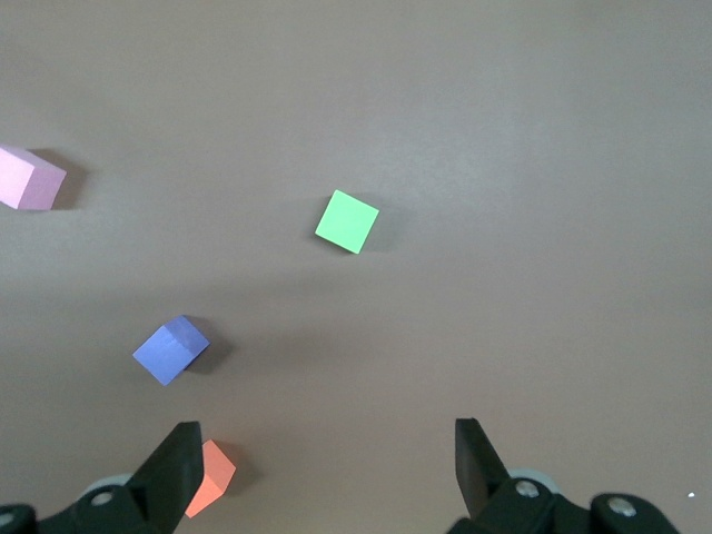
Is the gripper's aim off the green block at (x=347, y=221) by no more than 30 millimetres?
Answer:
No
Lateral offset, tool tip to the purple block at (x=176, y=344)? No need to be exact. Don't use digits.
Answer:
Two hundred eighteen millimetres to the left
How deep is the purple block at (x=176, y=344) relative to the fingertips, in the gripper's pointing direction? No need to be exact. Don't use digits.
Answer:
Three hundred seventy-seven millimetres
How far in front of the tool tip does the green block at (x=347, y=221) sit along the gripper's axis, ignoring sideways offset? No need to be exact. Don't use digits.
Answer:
Three hundred eighty-two millimetres
